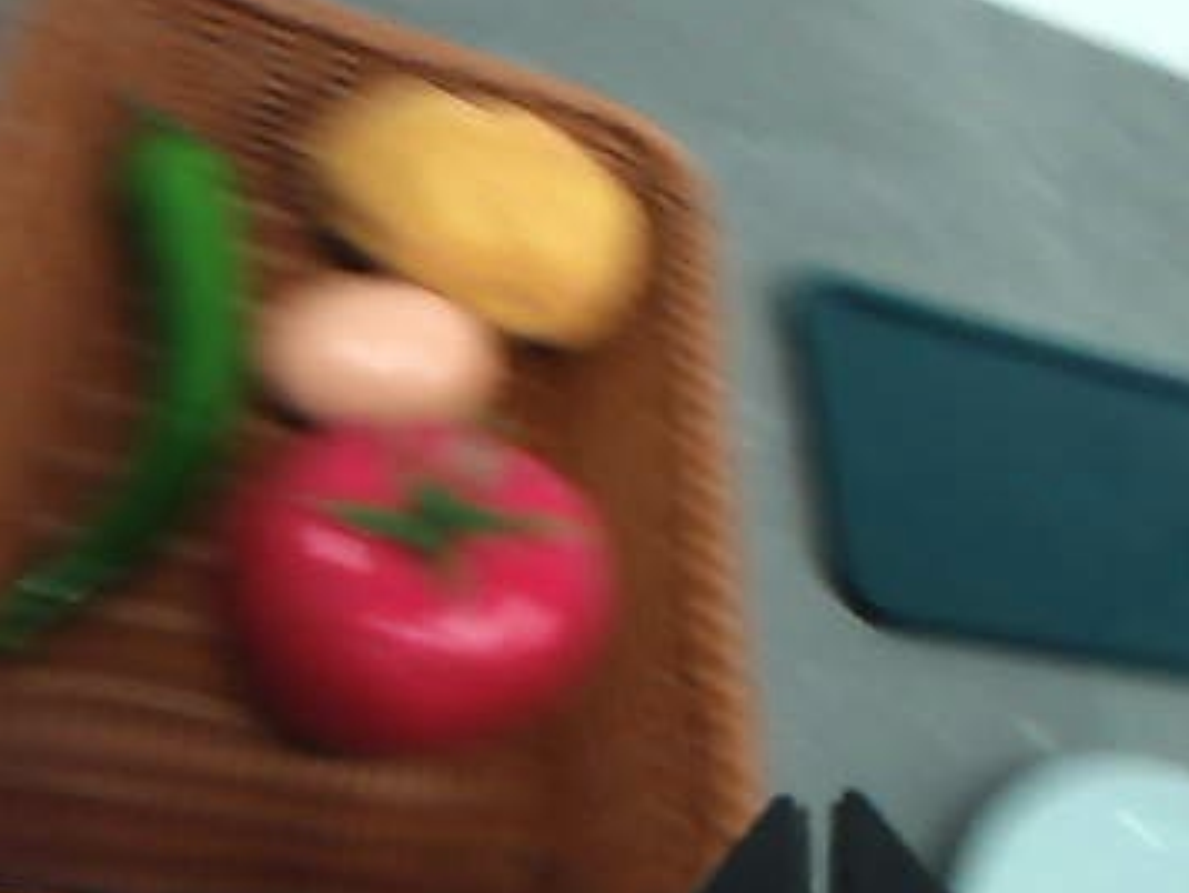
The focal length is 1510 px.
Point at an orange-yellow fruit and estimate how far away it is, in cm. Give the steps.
Pixel: (481, 211)
Endpoints: (434, 290), (529, 110)
Size in pixels = √((529 - 434)² + (290 - 110)²) = 204 px
Actual size ≈ 6.0 cm
Depth = focal length × actual size / size in pixels = 1510 × 6.0 / 204 = 44.4 cm
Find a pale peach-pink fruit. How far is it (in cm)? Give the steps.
Pixel: (378, 348)
Endpoints: (261, 348), (497, 348)
Size in pixels = 497 - 261 = 236 px
Actual size ≈ 6.2 cm
Depth = focal length × actual size / size in pixels = 1510 × 6.2 / 236 = 39.7 cm
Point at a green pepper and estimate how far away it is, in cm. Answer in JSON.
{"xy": [164, 388], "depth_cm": 37.7}
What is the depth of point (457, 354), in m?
0.415
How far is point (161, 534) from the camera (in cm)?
36.2
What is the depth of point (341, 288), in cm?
41.2
